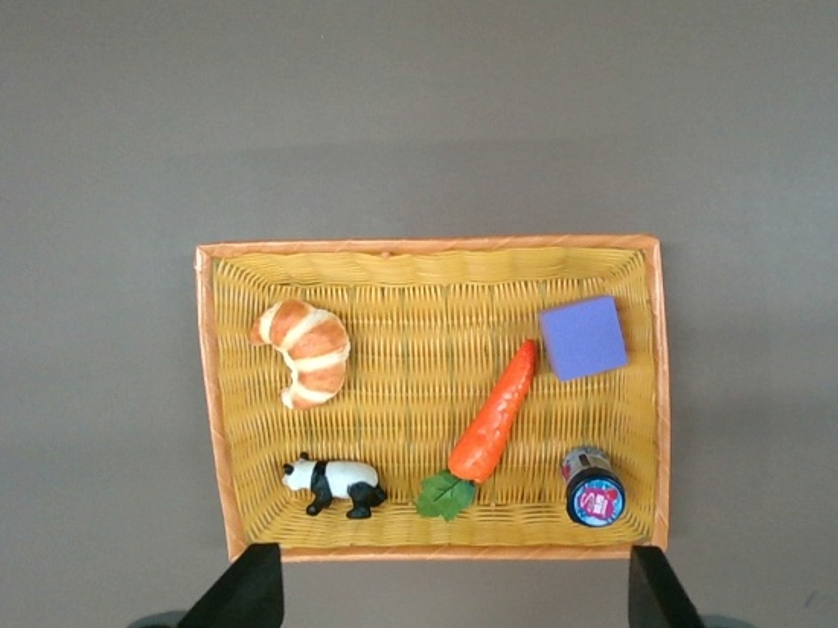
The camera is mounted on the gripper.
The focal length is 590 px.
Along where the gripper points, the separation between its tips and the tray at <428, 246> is 343 millimeters.
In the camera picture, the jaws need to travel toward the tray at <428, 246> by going up.
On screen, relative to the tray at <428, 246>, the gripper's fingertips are lower.
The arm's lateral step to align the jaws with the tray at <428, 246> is 44 millimeters left.
